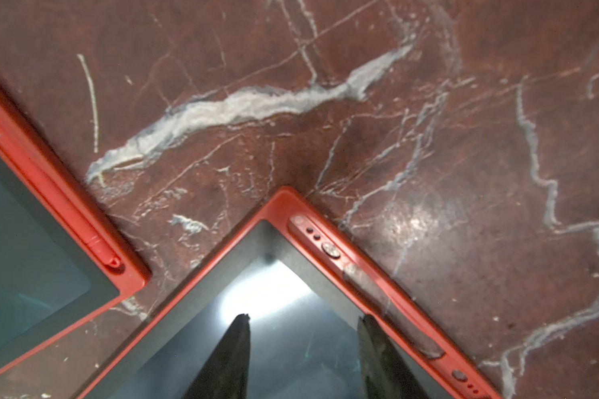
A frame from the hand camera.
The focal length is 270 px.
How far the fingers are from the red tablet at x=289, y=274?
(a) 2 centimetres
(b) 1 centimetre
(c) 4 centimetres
a
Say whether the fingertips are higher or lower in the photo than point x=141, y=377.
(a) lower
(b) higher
b
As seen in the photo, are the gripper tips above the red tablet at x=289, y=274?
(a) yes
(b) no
b
